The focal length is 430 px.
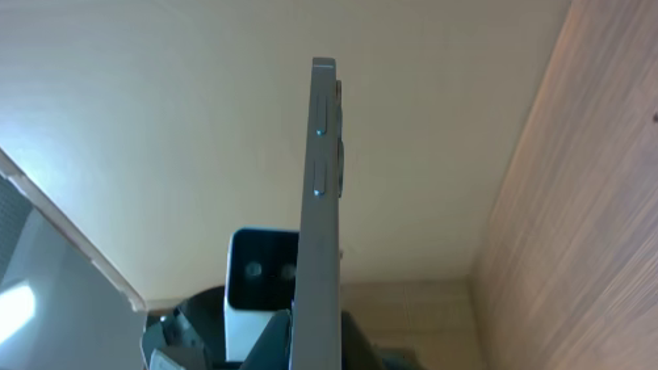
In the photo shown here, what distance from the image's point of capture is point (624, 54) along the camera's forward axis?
0.37m

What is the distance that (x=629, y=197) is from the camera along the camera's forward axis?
1.252 ft

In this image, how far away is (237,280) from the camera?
221 millimetres

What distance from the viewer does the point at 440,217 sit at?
2.533ft

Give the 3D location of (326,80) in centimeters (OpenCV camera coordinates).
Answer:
(-0.1, -2.9, 11.8)

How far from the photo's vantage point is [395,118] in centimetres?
57.5

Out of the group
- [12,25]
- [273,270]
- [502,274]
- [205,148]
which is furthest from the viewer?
[502,274]

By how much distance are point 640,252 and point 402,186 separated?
1.177 ft

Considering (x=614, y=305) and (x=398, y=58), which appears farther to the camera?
(x=398, y=58)

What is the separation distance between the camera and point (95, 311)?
260.6 cm

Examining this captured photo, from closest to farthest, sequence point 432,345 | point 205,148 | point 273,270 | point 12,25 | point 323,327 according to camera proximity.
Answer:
point 323,327 < point 273,270 < point 12,25 < point 205,148 < point 432,345

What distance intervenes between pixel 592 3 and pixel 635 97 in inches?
4.35

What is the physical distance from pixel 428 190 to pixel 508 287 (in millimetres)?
212

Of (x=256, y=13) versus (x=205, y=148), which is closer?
(x=256, y=13)

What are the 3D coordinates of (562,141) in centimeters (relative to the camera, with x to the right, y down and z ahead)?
(26.7, -5.1, 49.3)

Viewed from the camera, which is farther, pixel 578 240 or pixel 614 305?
pixel 578 240

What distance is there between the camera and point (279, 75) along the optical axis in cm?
51.6

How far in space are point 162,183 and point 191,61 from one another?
25.8 cm

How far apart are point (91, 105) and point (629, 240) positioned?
2.067 feet

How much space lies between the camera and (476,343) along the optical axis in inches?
35.52

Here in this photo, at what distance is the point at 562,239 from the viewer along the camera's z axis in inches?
20.30

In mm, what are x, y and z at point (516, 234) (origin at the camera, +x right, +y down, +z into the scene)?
(286, 75, 661)

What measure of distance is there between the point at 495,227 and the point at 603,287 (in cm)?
32.5
